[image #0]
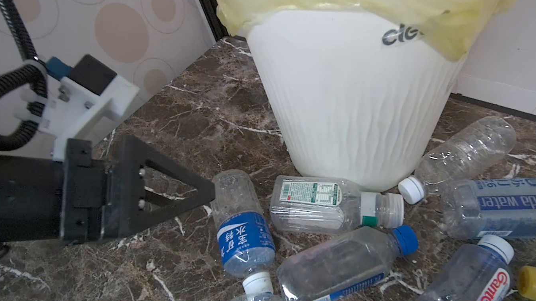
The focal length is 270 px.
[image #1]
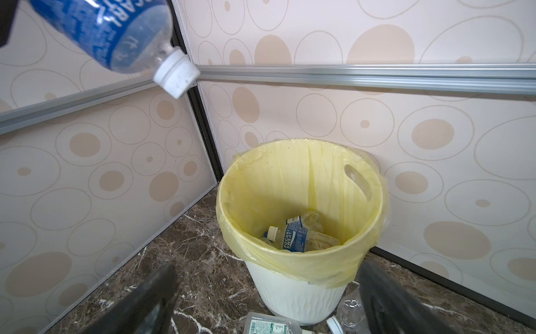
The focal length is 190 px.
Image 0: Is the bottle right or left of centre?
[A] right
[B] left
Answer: A
